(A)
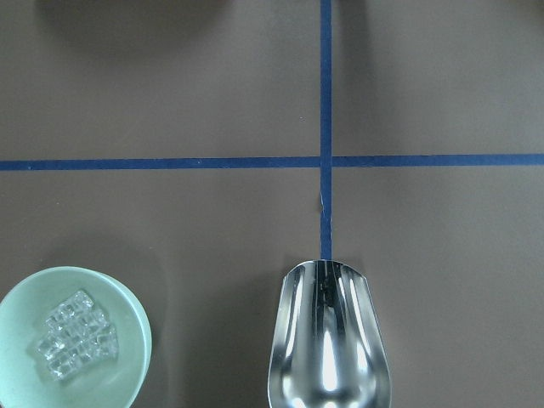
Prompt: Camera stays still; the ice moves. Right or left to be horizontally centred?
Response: Right

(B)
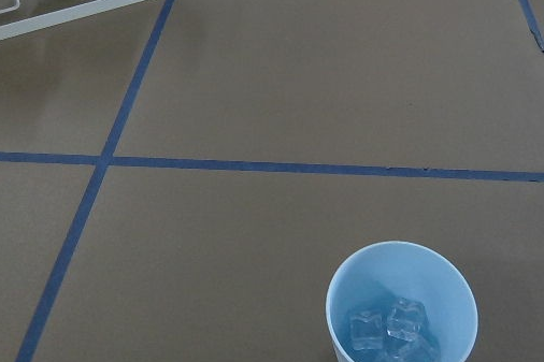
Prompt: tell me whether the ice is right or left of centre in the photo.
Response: Right

